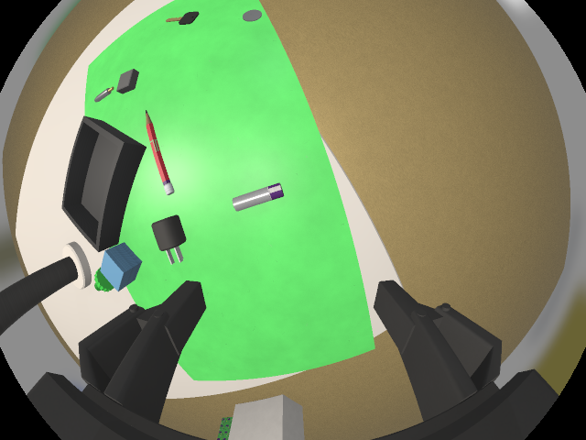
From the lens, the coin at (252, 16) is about 0.155 m away.
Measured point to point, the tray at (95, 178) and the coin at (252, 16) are 0.314 m apart.
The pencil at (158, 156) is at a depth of 0.180 m.
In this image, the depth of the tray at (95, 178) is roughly 0.185 m.
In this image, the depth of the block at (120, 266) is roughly 0.173 m.
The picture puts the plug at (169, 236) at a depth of 0.175 m.
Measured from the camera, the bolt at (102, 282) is 0.185 m away.
